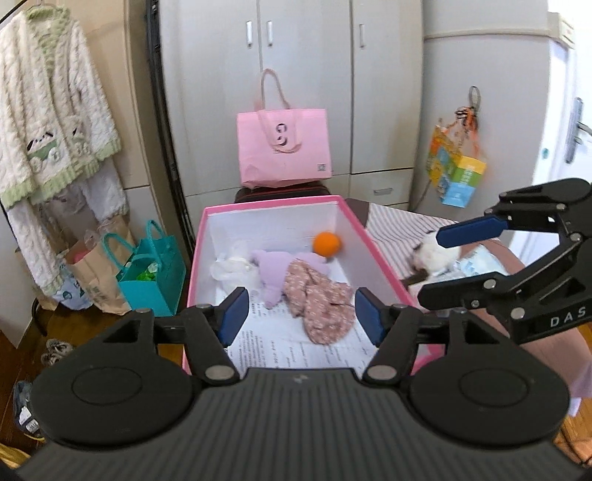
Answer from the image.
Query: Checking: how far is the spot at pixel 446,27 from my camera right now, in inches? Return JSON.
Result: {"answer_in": 30.5}
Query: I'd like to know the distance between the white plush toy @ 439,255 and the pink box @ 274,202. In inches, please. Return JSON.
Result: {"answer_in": 10.2}
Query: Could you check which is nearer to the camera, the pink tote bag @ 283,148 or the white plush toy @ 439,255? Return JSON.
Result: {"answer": "white plush toy"}
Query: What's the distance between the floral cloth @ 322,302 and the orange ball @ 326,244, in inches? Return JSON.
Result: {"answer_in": 5.0}
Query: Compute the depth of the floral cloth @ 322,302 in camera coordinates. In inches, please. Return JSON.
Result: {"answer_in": 12.2}
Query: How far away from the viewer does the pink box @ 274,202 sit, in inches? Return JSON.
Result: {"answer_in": 15.8}
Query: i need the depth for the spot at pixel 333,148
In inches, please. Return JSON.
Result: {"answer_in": 43.0}
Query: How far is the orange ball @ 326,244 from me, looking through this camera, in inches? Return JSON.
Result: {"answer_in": 16.6}
